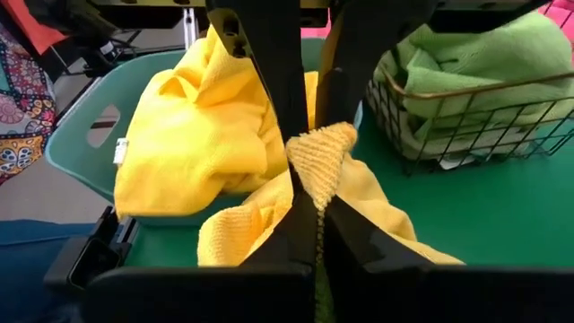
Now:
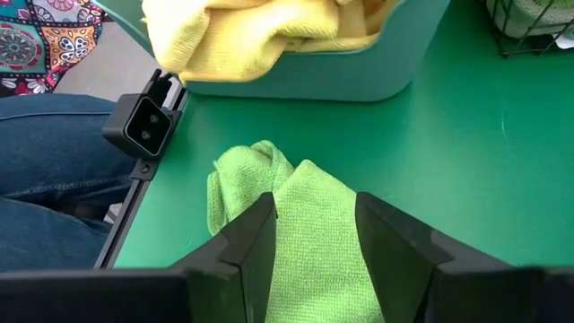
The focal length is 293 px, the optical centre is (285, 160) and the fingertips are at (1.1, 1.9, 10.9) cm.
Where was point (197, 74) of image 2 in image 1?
[147, 210]
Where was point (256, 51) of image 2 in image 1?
[196, 188]
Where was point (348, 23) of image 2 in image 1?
[276, 159]
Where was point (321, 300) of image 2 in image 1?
out of view
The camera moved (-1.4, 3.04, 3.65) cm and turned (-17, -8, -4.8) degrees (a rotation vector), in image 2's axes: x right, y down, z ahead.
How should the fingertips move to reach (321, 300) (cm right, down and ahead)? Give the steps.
In image 1: out of view, so can't triangulate
Depth by eye ~ 18.5 cm
Right of the camera = (x - centre x) * depth / focal length = (321 - 285) * 18.5 / 293 = 2.3 cm
Down from the camera = (y - centre y) * depth / focal length = (300 - 160) * 18.5 / 293 = 8.8 cm
Offset = (right, down, depth) - fingertips = (2.3, 8.8, 18.5) - (1.1, 1.9, 10.9) = (1.2, 6.9, 7.6) cm
Between the fingers? no
